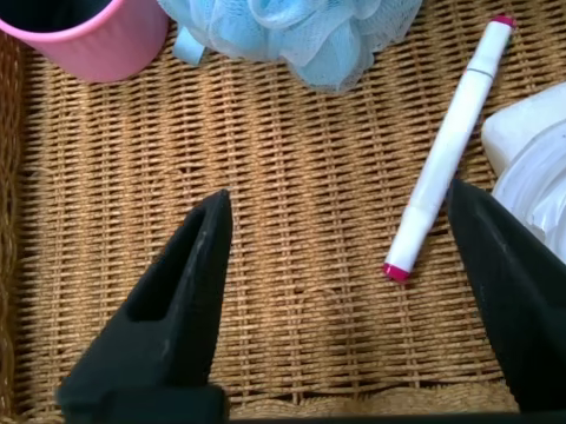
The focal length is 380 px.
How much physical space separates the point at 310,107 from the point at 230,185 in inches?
2.60

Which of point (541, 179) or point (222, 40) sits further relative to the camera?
point (222, 40)

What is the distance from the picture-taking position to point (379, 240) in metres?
0.203

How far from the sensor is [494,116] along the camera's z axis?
0.176 m

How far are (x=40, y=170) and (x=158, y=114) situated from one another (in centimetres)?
8.4

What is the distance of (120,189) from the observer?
239 mm

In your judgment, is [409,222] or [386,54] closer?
[409,222]

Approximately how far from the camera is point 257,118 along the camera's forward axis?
0.231m

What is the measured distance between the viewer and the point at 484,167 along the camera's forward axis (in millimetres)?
197

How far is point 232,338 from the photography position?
20.8 cm

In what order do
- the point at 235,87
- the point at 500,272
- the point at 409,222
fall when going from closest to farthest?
the point at 500,272 < the point at 409,222 < the point at 235,87

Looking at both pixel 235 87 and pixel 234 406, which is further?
pixel 235 87

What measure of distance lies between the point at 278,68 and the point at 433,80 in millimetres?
92

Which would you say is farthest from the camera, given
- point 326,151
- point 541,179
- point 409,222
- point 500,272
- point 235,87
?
point 235,87

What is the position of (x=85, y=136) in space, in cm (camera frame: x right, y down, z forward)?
(-12.5, -4.9, 25.0)

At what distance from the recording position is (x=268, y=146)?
227 millimetres

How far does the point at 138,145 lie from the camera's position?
0.243m

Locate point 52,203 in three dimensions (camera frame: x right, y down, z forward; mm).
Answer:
(-143, -6, 246)

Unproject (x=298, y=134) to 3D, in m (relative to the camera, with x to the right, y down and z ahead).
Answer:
(0.010, -0.045, 0.224)

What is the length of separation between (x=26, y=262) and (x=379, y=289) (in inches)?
8.31

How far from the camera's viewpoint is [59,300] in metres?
0.232

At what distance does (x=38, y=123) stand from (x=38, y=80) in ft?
0.100

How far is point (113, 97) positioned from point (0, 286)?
0.429 ft
